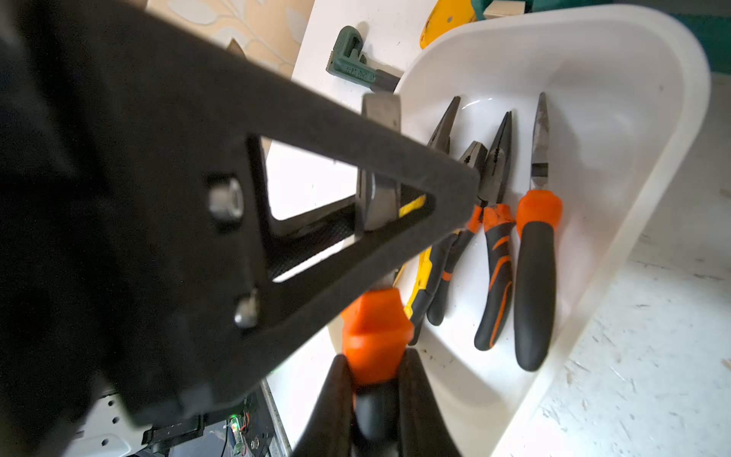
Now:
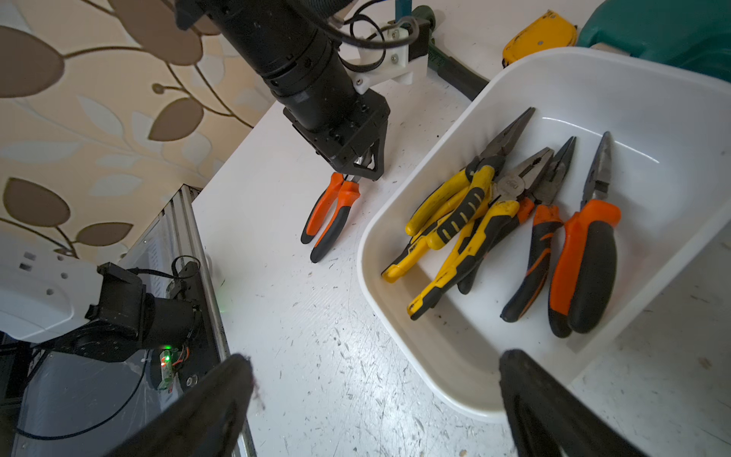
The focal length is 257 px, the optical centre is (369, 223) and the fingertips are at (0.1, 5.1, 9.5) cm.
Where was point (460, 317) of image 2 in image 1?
[442, 348]
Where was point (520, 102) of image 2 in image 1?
[442, 97]
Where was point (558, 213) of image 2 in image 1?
[508, 210]
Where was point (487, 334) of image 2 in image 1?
[469, 363]
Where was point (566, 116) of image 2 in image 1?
[494, 91]
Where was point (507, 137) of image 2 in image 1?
[435, 142]
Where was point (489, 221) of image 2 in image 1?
[432, 245]
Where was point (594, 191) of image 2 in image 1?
[531, 179]
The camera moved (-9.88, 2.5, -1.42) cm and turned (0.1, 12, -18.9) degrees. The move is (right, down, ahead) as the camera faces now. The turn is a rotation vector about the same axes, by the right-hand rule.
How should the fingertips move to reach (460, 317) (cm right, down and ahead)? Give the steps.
Same point in image 1: (442, 348)
Lens distortion: small
Corrected for the turn = (442, 348) rotated by (-0.1, -12, 18.9) degrees = (344, 354)
Parallax in x = 344 − 460 = -116 px
Pixels from centre = 344 − 369 = -25 px
Depth = (focal length × move right − pixels from centre × move ahead) / parallax = (257 × (-9.88) − (-25) × (-1.42)) / (-116) = (-2539.16 − 35.5) / (-116) = -2574.66 / (-116) = 22.2 cm
Right of the camera ≈ 7.8 cm
Down from the camera ≈ 7.5 cm
From the fingertips = (right, down, depth) − fingertips = (7.8, 7.5, 22.2) − (0.1, 5.1, 9.5) = (7.7, 2.4, 12.7) cm
Would the fingertips close on that exact spot? no
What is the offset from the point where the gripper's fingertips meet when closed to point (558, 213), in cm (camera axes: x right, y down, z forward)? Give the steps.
Same point in image 1: (508, 210)
Lens distortion: small
Corrected for the turn = (508, 210) rotated by (-0.1, -12, 18.9) degrees = (443, 245)
Parallax in x = 443 − 558 = -115 px
Pixels from centre = 443 − 369 = 74 px
Depth = (focal length × move right − pixels from centre × move ahead) / parallax = (257 × (-9.88) − 74 × (-1.42)) / (-115) = (-2539.16 − (-105.08)) / (-115) = -2434.08 / (-115) = 21.2 cm
Right of the camera = (x − centre x) × depth / focal length = (558 − 369) × 21.2 / 257 = 15.6 cm
Down from the camera = (y − centre y) × depth / focal length = (213 − 223) × 21.2 / 257 = -0.8 cm
From the fingertips = (right, down, depth) − fingertips = (15.6, -0.8, 21.2) − (0.1, 5.1, 9.5) = (15.5, -5.9, 11.7) cm
Would the fingertips close on that exact spot? no
